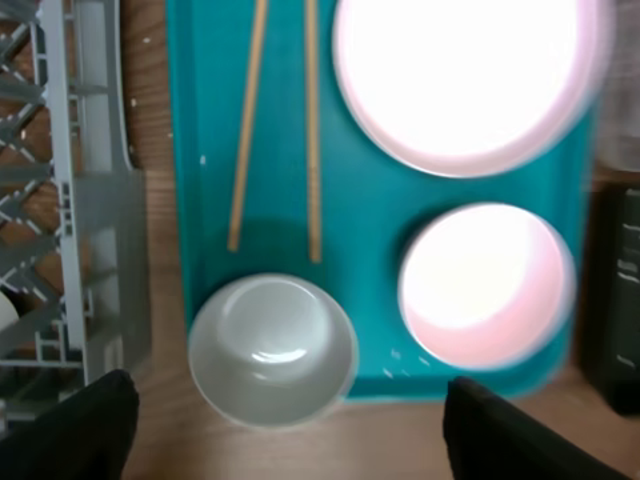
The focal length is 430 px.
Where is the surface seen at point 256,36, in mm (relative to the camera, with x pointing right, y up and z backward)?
(-45, 145, -305)

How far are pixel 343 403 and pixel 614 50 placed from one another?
0.345 metres

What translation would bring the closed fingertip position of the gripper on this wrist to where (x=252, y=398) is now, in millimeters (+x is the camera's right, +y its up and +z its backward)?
(-47, -91, -244)

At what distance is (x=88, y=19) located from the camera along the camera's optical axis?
242 mm

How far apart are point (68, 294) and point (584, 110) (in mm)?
370

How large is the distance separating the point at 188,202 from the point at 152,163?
42mm

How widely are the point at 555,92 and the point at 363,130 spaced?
140 millimetres

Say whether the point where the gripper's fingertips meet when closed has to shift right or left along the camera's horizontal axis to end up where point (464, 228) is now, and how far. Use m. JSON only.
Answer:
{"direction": "right", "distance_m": 0.114}

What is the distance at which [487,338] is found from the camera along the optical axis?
13.90 inches

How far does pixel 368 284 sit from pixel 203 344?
13.7cm

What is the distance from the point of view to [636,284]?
370 mm

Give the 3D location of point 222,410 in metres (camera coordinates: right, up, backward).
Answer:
(-0.073, -0.125, -0.314)

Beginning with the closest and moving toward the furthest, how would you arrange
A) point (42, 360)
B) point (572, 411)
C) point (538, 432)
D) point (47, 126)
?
point (538, 432)
point (47, 126)
point (42, 360)
point (572, 411)

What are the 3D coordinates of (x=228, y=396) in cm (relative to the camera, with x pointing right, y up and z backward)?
(-7.0, -12.0, -32.8)

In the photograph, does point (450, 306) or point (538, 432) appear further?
point (450, 306)

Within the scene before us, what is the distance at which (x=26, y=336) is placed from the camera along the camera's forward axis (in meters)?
0.300

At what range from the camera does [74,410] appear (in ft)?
0.232

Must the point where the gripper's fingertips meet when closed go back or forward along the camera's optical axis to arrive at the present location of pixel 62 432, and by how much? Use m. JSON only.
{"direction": "back", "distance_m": 0.030}

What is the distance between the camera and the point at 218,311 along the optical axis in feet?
1.073

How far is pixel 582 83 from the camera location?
1.035 ft

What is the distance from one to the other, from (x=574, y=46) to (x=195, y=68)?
0.270 meters

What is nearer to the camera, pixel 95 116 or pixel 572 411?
pixel 95 116

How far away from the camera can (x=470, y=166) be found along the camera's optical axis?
0.326 m

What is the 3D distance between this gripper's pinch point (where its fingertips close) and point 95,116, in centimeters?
23.2

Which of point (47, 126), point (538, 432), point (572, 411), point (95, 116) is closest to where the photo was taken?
point (538, 432)

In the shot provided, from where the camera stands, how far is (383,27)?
30.8cm

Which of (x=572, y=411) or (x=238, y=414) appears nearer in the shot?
(x=238, y=414)
